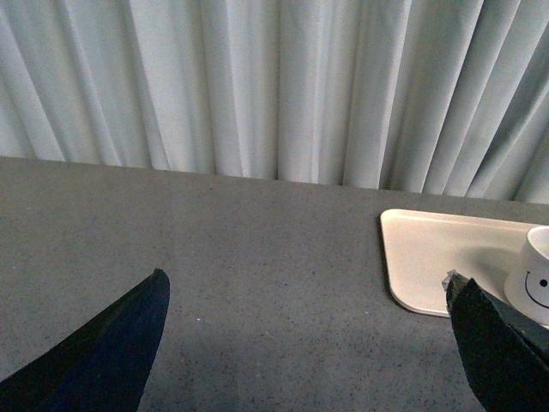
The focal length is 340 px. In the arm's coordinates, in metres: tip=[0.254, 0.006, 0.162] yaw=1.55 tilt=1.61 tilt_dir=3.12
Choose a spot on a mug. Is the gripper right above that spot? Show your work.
Mug: pixel (527, 283)
Spot straight below the gripper: below the picture
Gap right in the picture ≈ 0.290 m
Gap up in the picture ≈ 0.229 m
Picture right, in the arm's axes = (cos(yaw), sin(yaw)) = (cos(1.55), sin(1.55)) = (0.021, 1.000)
Picture up, in the arm's axes = (-sin(yaw), cos(yaw)) = (-1.000, 0.021)
Move = gap right * picture right + gap up * picture up = 0.290 * (0.021, 1.000) + 0.229 * (-1.000, 0.021) = (-0.223, 0.295) m
Target = tip + move = (0.254, 0.006) + (-0.223, 0.295) = (0.031, 0.301) m
Distance to move = sqrt((-0.223)^2 + 0.295^2) = 0.370 m
Lined up (within 0.02 m)? 0.370 >= 0.02, so no
